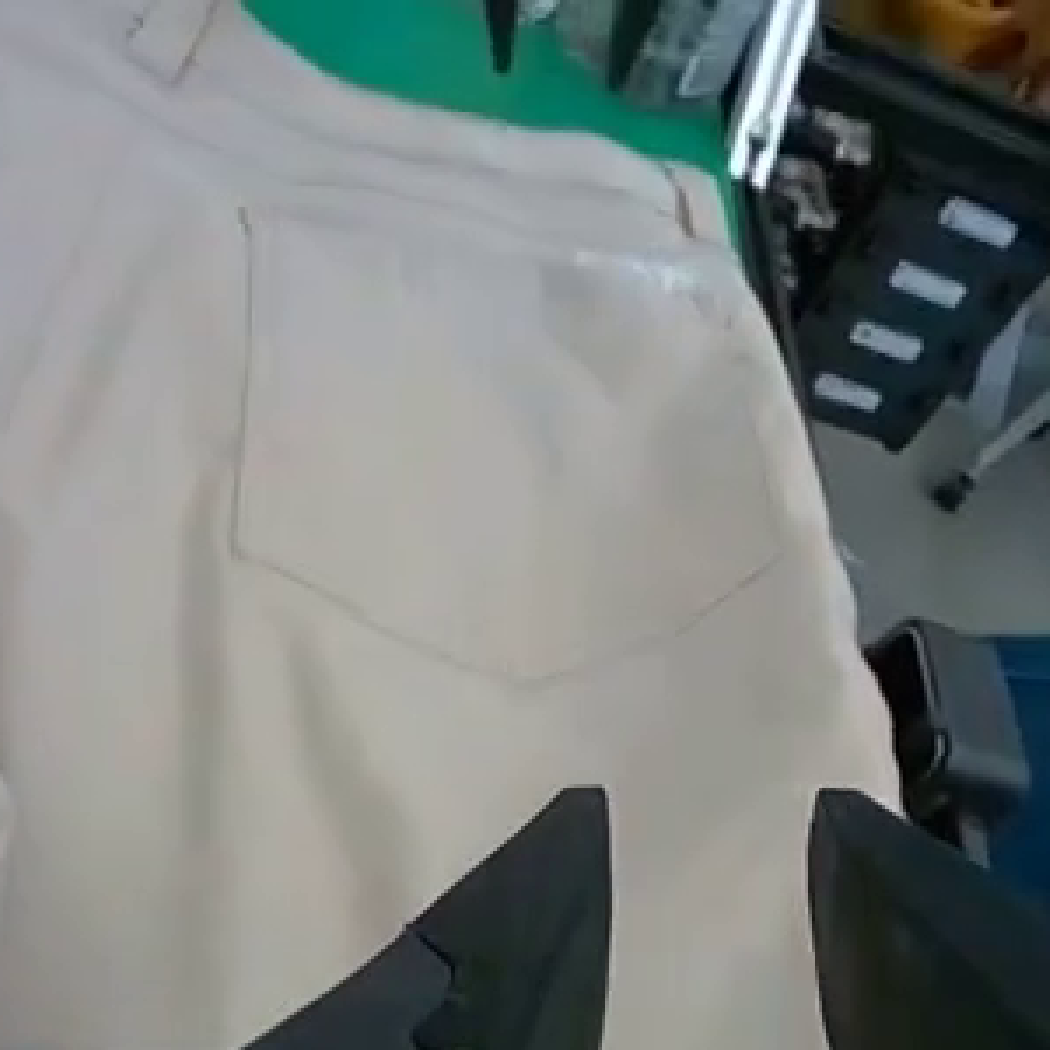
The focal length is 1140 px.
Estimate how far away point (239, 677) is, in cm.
24.5
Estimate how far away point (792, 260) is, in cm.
67.0
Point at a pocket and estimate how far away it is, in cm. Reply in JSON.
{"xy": [505, 488], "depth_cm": 30.6}
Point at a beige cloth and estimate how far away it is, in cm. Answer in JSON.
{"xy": [131, 491], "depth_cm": 27.1}
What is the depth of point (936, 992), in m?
0.073
